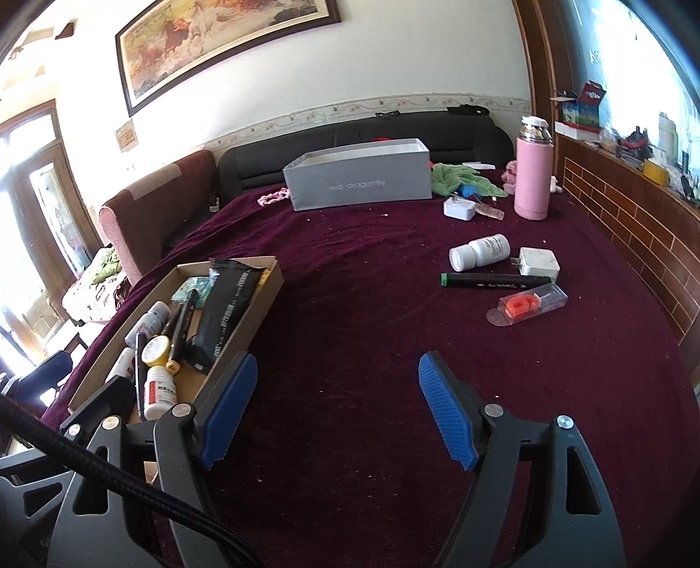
Distance from camera: which is greater, pixel <258, 107> or pixel <299, 448>?
pixel <258, 107>
How far is pixel <256, 315> located from pixel <258, 107>?
1752 millimeters
Tell me how far it is between pixel <291, 334> and pixel <299, 448>.
128 millimeters
What's the camera depth reading for pixel <249, 178>?
1535 millimeters
Compared to pixel <256, 315>, how much farther from the lens is pixel <213, 171>?
1376 millimeters
